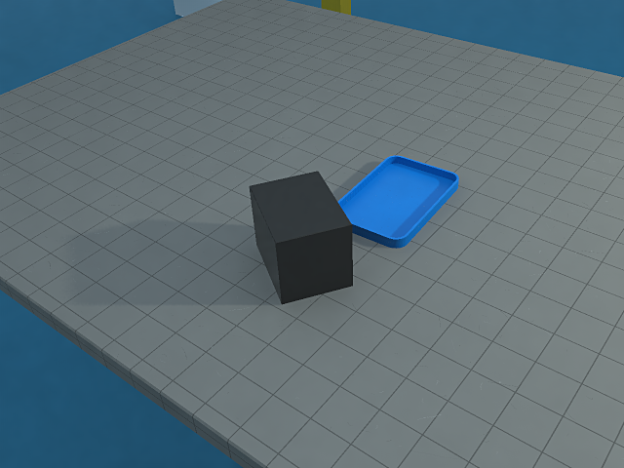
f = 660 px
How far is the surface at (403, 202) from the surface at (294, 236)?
Roughly 23.0 centimetres.
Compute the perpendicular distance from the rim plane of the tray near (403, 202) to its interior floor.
Roughly 1.1 centimetres.
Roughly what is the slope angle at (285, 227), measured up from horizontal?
Roughly 0°.
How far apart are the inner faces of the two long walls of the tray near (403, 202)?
Roughly 10.3 centimetres.
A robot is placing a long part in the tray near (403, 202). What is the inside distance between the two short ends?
Roughly 16.1 centimetres.
